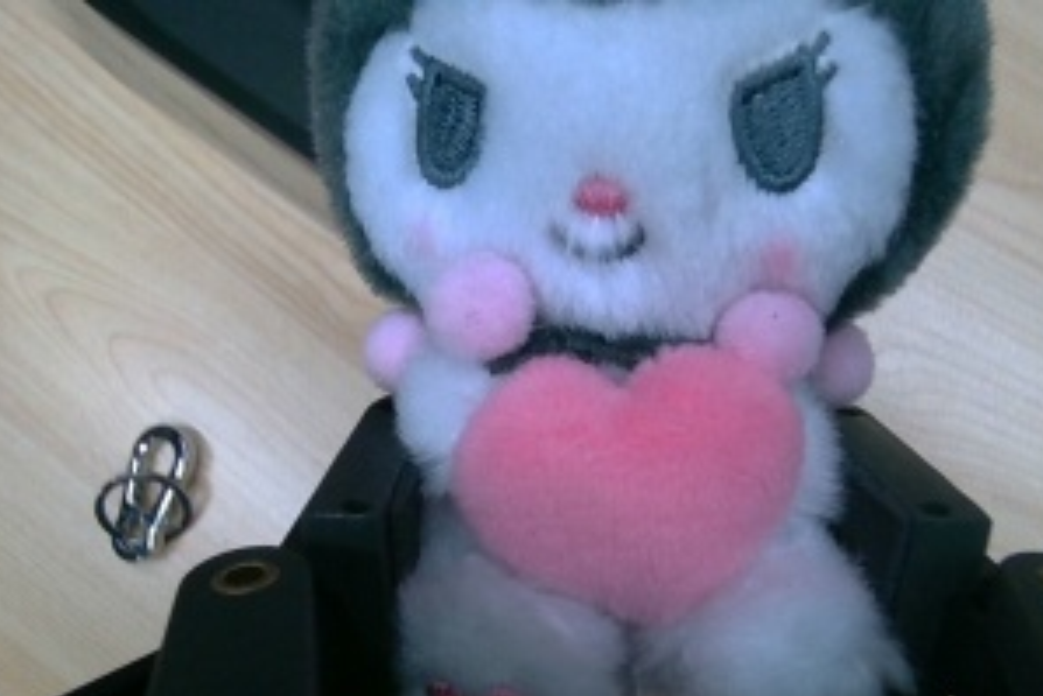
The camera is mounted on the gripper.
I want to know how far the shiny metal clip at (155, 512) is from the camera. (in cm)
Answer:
25.7cm.
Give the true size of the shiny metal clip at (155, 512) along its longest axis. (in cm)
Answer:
4.4cm.
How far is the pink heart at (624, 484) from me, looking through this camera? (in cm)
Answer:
5.8cm.
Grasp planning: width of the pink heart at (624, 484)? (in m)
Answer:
0.025m.
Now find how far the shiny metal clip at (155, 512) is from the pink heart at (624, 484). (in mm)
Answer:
244mm.
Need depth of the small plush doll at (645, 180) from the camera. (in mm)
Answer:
60mm.
